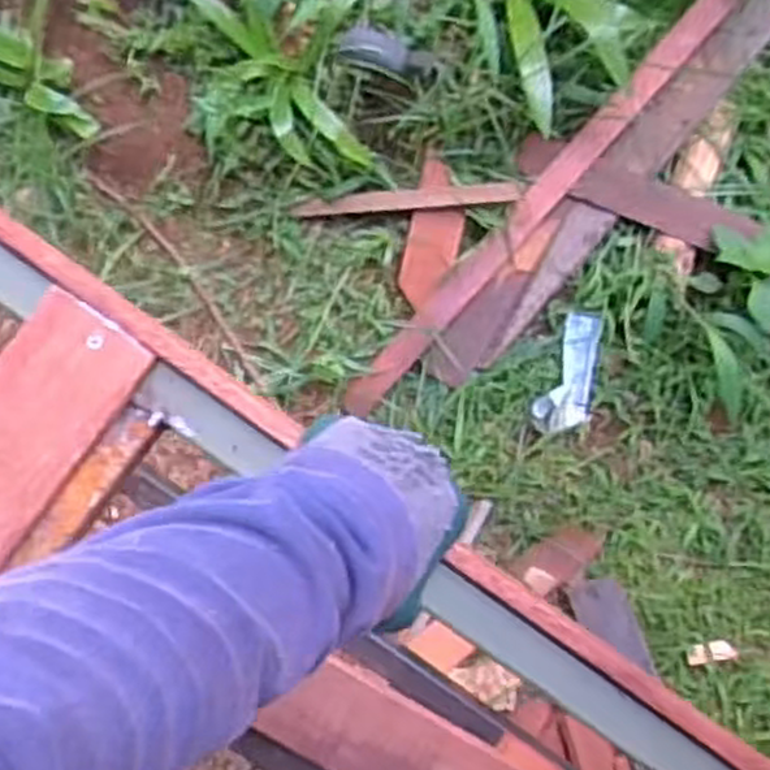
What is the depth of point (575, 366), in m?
1.708
